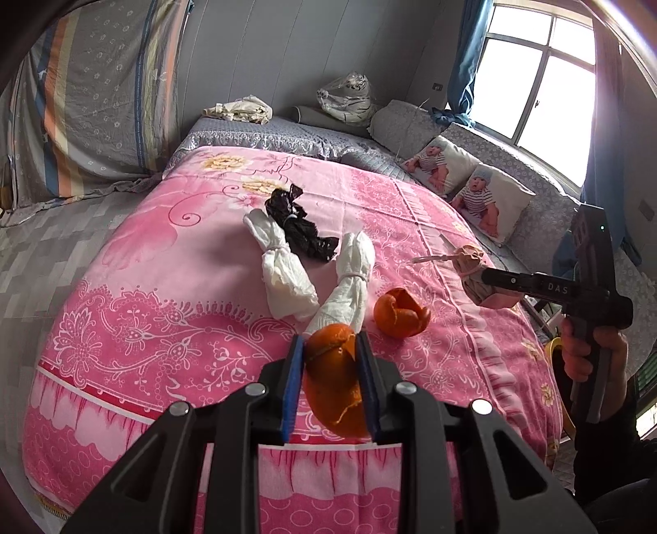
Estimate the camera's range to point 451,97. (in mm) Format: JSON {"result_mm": 1457}
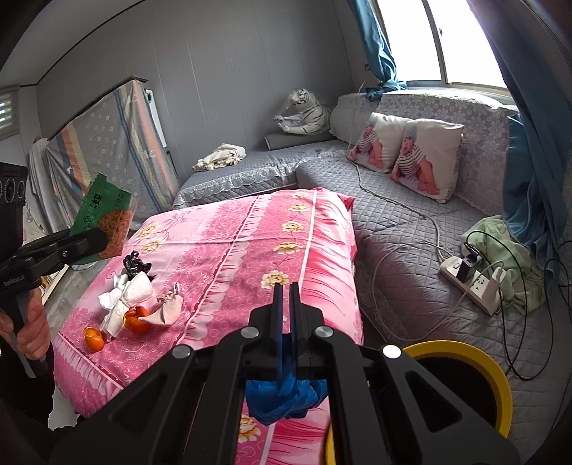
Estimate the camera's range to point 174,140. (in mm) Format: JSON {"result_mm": 2130}
